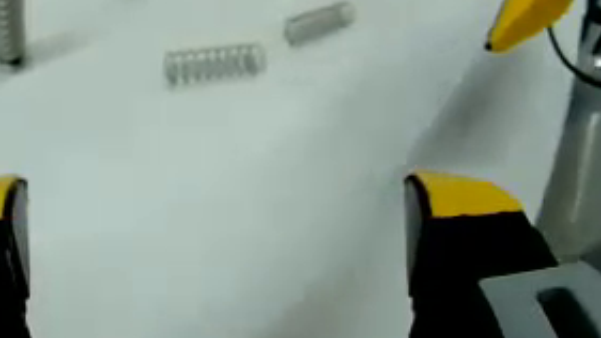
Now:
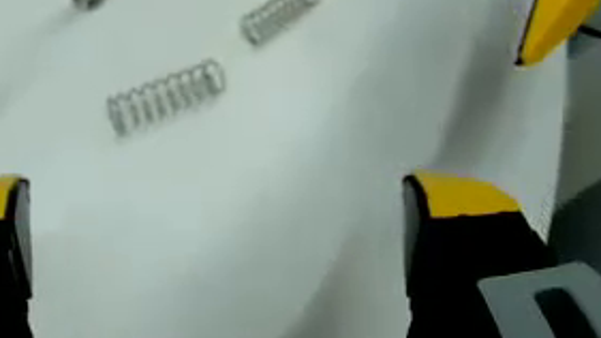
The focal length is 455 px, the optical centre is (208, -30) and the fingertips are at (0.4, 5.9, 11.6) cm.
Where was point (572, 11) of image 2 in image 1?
[539, 8]
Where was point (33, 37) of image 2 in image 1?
[111, 0]
